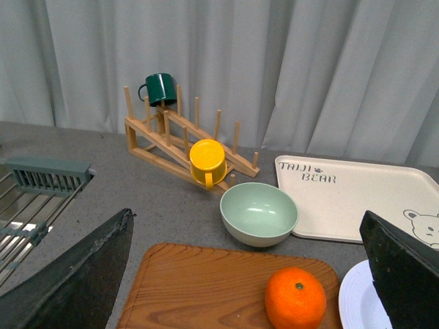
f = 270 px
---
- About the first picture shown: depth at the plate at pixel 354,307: 0.365 m
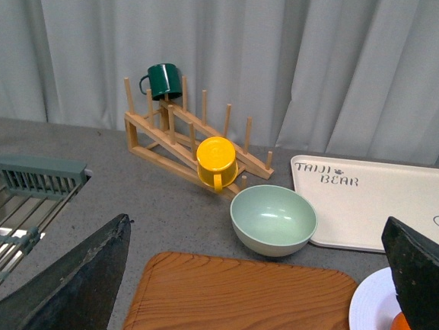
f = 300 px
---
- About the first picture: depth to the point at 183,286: 0.390 m
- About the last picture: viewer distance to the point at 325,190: 0.625 m
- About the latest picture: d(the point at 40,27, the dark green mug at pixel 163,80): 0.315 m
